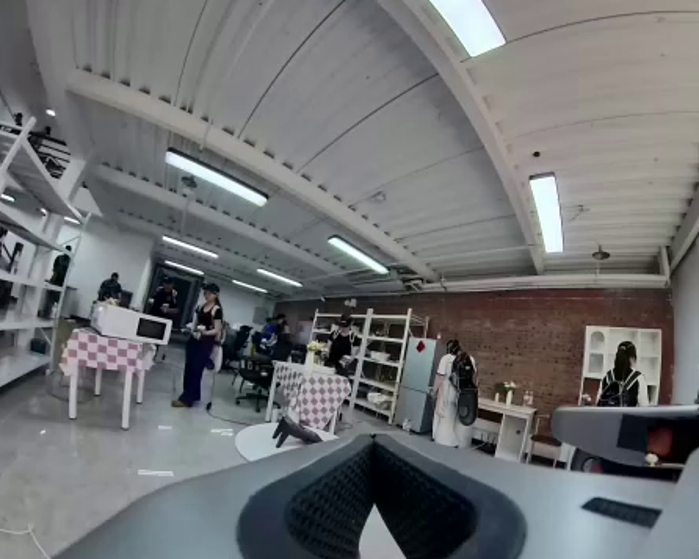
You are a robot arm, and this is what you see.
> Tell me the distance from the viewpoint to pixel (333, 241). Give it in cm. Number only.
331
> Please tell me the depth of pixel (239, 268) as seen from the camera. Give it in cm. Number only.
547
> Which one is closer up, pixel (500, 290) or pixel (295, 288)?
pixel (500, 290)
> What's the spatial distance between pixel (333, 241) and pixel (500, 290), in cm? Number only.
278
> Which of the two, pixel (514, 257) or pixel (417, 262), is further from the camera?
pixel (417, 262)
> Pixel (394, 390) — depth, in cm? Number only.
353
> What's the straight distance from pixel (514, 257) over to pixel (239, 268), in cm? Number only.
559
